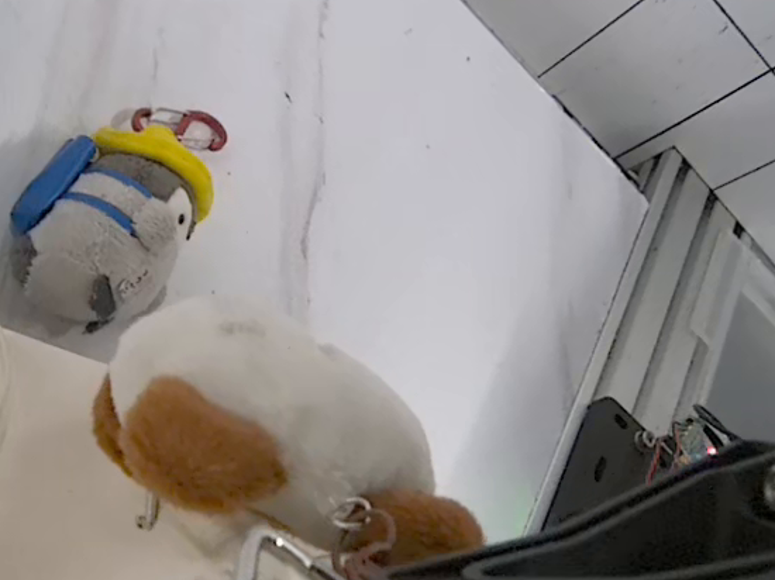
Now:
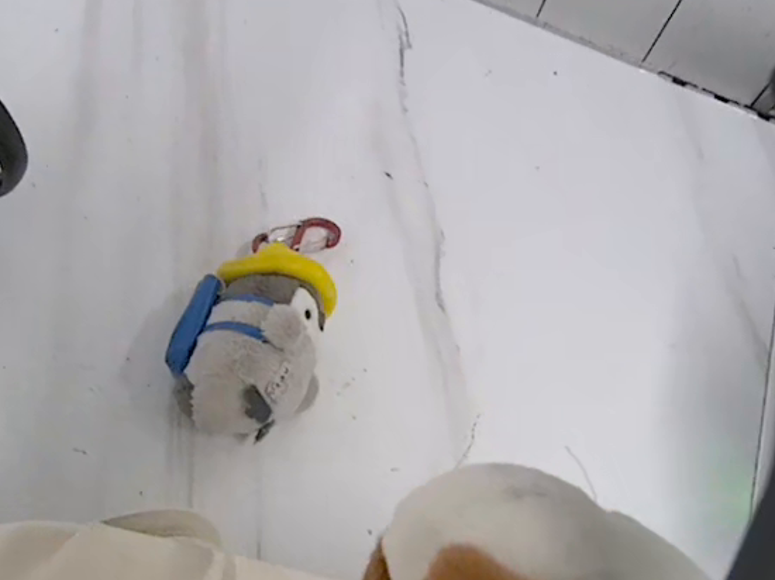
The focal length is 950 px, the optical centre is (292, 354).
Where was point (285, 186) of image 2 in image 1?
[182, 66]
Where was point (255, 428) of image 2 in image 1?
[91, 319]
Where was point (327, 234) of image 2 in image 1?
[212, 135]
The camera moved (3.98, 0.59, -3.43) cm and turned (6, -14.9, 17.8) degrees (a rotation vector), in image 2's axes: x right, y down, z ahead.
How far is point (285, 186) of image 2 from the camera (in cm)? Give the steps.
In image 1: (182, 66)
Lens distortion: small, but non-square pixels can throw off triangulation
Depth by eye ~ 51.4 cm
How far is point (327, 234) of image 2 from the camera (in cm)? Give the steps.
In image 1: (212, 135)
Lens distortion: small, but non-square pixels can throw off triangulation
Depth by eye ~ 50.1 cm
